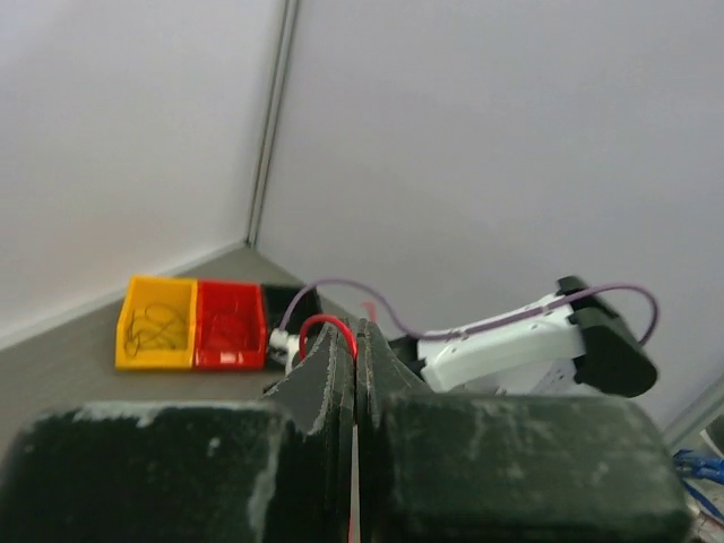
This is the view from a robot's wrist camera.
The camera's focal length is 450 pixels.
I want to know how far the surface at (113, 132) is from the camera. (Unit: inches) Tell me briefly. Its depth is about 28.8 in.
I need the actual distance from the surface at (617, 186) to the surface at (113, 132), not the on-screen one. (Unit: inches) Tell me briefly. Roughly 32.8 in.
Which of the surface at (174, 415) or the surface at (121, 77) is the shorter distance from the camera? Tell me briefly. Pretty sure it's the surface at (174, 415).
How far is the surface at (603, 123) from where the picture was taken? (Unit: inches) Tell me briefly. Its depth is about 27.4 in.
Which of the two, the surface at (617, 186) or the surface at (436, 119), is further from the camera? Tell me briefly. The surface at (436, 119), by depth.
